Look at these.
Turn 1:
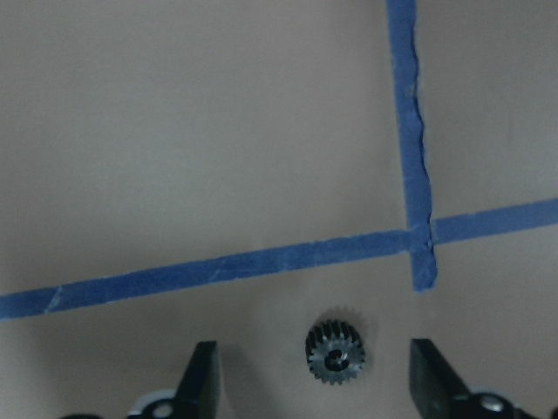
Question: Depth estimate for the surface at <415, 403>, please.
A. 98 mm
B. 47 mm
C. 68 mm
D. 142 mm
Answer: D. 142 mm

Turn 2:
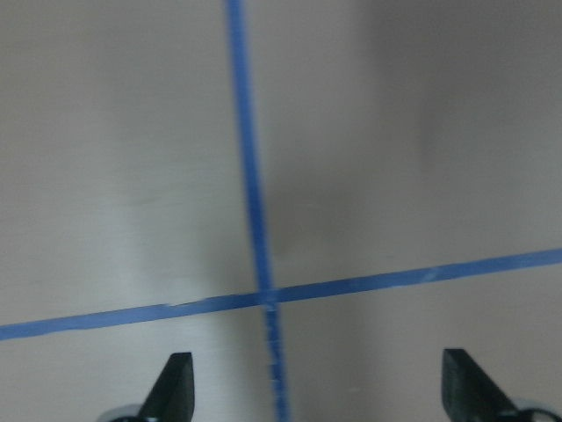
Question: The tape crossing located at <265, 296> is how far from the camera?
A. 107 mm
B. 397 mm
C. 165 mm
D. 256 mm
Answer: D. 256 mm

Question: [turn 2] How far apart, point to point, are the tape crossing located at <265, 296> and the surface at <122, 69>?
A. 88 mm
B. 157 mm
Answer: B. 157 mm

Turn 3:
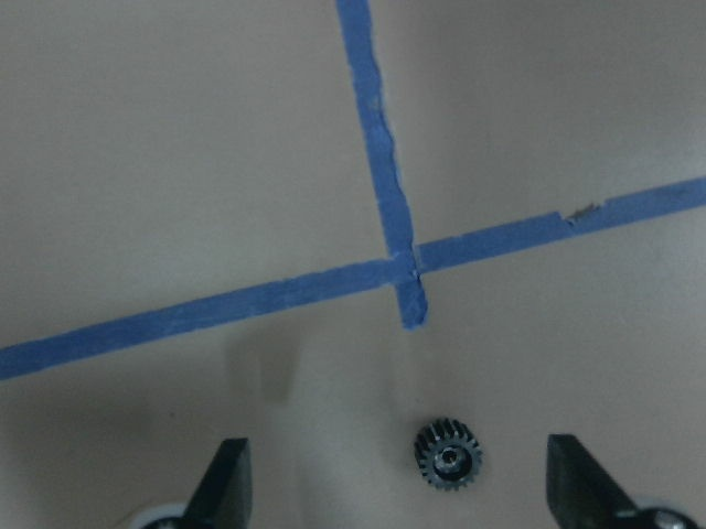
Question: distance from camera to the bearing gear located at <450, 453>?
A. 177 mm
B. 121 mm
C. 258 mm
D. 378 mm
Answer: A. 177 mm

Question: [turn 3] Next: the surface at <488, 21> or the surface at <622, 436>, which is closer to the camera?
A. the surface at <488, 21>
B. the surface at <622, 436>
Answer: A. the surface at <488, 21>

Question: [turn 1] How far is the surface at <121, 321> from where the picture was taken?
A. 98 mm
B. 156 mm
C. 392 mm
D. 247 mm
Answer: B. 156 mm

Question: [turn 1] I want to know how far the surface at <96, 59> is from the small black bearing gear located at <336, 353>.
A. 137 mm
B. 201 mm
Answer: A. 137 mm

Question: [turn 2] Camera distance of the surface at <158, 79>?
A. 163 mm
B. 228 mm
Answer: B. 228 mm

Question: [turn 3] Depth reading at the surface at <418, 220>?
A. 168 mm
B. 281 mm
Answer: A. 168 mm

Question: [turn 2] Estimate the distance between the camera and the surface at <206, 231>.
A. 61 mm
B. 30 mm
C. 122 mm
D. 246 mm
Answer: D. 246 mm

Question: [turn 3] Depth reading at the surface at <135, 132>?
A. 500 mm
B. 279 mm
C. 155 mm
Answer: C. 155 mm

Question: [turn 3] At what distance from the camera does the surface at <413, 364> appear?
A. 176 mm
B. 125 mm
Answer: A. 176 mm

